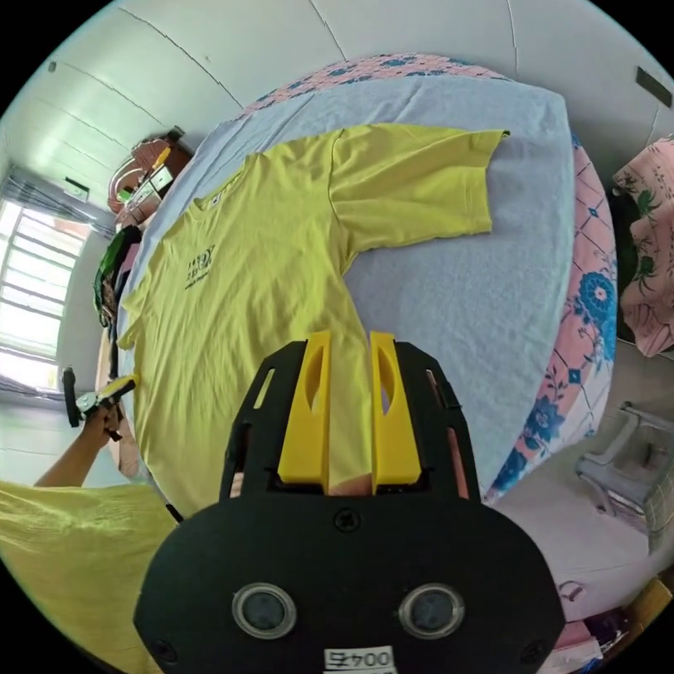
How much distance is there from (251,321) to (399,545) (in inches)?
12.52

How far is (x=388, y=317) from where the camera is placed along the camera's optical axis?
24.1 centimetres

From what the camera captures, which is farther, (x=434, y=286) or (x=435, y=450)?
(x=434, y=286)

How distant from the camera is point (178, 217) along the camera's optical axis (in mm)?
595

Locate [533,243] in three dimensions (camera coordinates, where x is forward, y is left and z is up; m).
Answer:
(0.182, -0.209, 0.104)

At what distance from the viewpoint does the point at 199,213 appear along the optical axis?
0.508m

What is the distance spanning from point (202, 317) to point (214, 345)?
7.1cm

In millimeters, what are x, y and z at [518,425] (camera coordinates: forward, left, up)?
(161, -164, -80)

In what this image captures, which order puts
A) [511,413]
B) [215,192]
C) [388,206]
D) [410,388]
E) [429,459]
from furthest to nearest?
[215,192], [388,206], [511,413], [410,388], [429,459]

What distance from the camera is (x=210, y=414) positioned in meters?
0.332

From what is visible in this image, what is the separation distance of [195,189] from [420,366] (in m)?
0.863

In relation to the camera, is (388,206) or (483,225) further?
(388,206)

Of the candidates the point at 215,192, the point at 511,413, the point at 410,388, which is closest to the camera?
the point at 410,388

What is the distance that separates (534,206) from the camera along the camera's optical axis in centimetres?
18.4

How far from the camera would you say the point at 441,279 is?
8.78 inches

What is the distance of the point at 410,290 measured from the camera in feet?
0.774

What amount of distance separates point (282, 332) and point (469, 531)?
277 millimetres

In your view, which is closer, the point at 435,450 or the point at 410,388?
the point at 435,450

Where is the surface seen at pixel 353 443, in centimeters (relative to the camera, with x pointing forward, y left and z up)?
(22.4, -1.6, -10.9)

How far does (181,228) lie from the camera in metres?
0.543

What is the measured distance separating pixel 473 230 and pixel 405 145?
19.1 cm

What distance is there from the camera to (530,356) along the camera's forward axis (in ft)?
0.558

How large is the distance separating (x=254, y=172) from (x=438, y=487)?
0.594 metres
